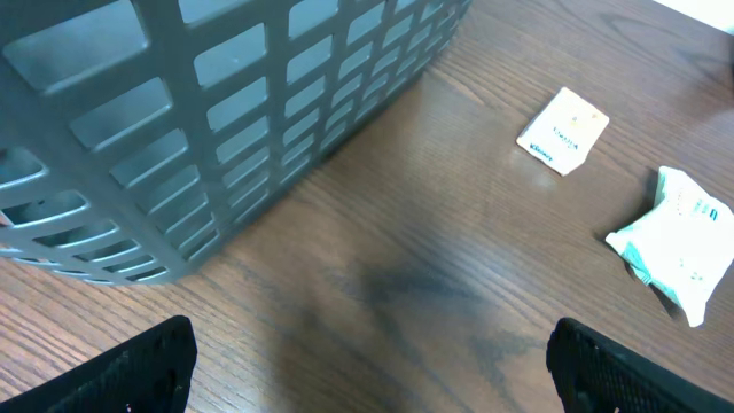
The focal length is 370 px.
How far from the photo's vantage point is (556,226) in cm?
30.8

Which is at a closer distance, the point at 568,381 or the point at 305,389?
the point at 568,381

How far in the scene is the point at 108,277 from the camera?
18.7cm

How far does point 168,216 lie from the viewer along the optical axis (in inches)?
6.27

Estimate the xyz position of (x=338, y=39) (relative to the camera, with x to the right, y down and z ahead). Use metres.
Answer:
(-0.013, -0.073, 0.160)

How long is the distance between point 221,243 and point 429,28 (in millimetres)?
195

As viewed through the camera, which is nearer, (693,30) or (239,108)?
(239,108)

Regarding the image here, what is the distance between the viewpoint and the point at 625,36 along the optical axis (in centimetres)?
45.9

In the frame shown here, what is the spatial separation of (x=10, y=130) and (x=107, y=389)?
60mm

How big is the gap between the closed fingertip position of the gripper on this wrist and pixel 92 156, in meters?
0.091

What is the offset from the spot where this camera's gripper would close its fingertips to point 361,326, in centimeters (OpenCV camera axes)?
(-0.4, 4.5, 15.0)

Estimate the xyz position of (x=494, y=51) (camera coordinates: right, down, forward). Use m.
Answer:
(0.135, -0.169, 0.400)

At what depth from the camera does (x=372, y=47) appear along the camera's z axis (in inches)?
7.60

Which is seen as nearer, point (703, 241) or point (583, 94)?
point (703, 241)

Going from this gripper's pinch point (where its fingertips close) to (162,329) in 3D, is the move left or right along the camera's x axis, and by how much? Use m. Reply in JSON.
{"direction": "left", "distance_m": 0.048}

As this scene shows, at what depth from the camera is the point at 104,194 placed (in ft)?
0.390

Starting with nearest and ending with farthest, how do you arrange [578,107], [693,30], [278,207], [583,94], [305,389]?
[305,389] < [278,207] < [578,107] < [583,94] < [693,30]

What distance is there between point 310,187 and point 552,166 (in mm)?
213

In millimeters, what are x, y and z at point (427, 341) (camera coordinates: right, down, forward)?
(38, 89, 248)

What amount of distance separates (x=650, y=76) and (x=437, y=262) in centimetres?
37.0

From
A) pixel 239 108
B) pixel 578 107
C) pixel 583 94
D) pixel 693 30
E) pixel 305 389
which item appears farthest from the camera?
pixel 693 30

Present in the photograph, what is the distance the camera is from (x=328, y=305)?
0.813ft

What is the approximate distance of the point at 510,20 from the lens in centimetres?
43.2

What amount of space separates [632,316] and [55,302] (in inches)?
15.54

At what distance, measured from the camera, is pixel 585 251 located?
0.301 meters

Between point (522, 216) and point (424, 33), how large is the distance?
164 millimetres

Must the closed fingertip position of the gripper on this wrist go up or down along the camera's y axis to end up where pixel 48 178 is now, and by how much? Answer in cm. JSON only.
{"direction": "up", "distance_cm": 4.1}
